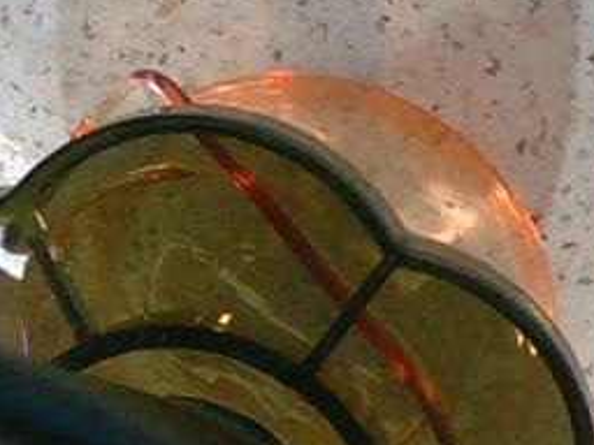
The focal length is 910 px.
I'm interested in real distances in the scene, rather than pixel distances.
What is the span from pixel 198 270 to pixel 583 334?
112 mm

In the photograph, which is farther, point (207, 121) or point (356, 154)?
point (356, 154)

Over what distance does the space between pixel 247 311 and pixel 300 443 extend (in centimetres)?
1.6

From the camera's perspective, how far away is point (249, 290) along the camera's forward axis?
0.102m

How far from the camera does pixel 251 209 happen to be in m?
0.101

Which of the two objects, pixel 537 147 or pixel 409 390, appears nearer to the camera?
pixel 409 390

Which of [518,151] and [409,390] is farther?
[518,151]

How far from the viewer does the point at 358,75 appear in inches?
7.36

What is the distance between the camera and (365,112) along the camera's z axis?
184 millimetres

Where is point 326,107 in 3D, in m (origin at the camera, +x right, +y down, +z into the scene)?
(0.006, -0.023, 0.185)

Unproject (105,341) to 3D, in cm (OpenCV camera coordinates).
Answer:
(-2.1, 1.3, 10.7)

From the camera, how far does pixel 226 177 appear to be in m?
0.101

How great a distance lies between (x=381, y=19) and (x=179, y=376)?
10.2 centimetres

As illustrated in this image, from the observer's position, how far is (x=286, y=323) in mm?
102

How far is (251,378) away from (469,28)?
4.07 inches

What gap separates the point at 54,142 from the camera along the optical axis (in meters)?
0.204

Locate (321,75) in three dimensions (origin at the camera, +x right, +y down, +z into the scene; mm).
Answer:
(5, -30, 188)

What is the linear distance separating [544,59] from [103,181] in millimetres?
107

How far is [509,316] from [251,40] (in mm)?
111

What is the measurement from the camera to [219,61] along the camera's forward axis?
0.193 meters

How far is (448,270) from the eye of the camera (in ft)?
0.317
